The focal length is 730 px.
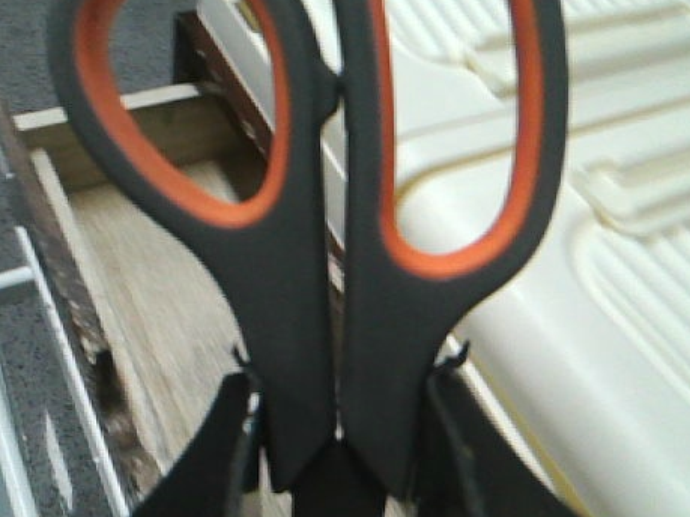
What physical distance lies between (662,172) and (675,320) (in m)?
0.067

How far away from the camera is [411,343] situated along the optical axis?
0.368 feet

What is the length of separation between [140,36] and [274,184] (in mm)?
589

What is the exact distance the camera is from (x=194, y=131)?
380mm

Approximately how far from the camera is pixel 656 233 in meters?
0.247

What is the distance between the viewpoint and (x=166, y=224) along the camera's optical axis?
110 millimetres

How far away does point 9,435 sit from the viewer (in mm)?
260

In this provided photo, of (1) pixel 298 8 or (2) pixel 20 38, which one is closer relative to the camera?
(1) pixel 298 8

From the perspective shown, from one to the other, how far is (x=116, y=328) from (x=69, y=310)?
0.034 meters

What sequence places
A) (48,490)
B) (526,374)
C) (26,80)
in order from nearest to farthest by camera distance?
(526,374) < (48,490) < (26,80)

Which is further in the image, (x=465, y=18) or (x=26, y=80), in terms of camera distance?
(x=26, y=80)

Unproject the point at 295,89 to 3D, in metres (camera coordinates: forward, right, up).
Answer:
(0.106, -0.007, 0.025)

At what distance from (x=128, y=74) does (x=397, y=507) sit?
445 millimetres

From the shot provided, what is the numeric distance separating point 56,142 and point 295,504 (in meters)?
0.267

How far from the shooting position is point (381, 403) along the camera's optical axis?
11.2cm

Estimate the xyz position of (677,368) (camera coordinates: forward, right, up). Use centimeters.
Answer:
(20.8, 9.1, -3.0)

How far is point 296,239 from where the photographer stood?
0.111 metres

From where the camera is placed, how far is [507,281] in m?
0.112

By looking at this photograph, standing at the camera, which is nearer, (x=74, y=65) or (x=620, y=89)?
(x=74, y=65)

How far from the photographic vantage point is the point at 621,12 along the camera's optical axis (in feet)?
1.049

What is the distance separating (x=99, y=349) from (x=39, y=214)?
0.212 feet

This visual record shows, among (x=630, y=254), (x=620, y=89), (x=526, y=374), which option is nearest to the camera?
(x=526, y=374)

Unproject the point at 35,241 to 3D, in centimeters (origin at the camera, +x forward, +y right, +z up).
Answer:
(28.4, -12.0, 0.7)
